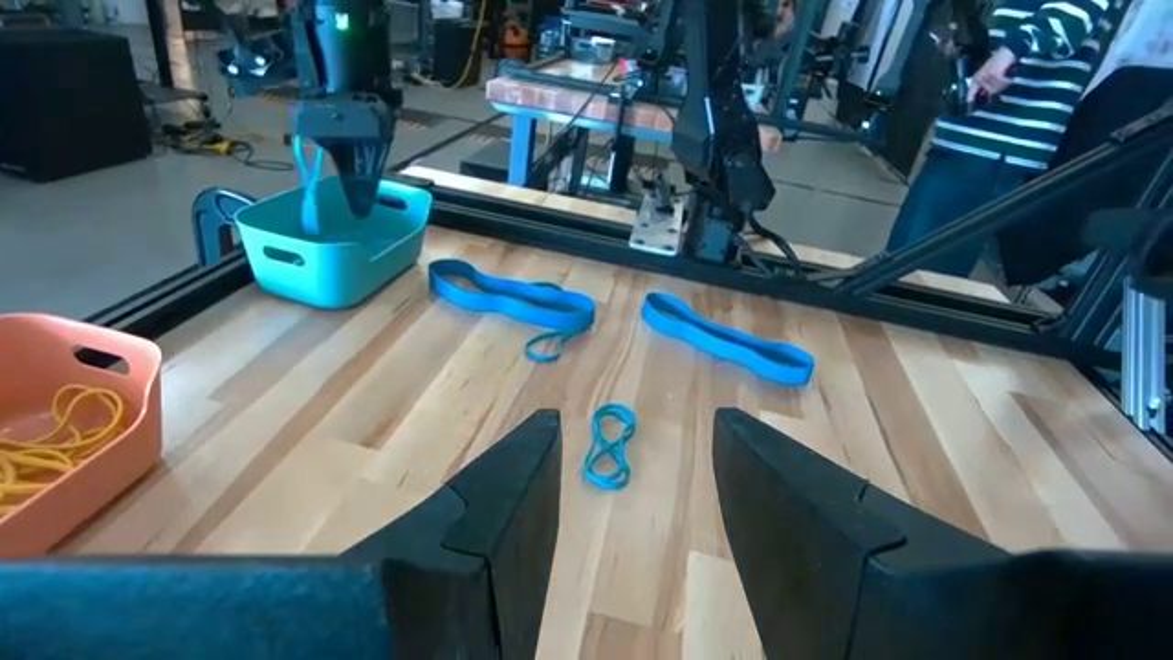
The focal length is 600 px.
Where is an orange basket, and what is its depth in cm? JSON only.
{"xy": [59, 351], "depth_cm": 29.9}
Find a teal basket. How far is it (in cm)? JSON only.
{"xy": [323, 268], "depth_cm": 42.6}
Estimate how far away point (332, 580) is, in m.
0.035
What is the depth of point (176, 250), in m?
2.283
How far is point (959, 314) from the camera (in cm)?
58.1
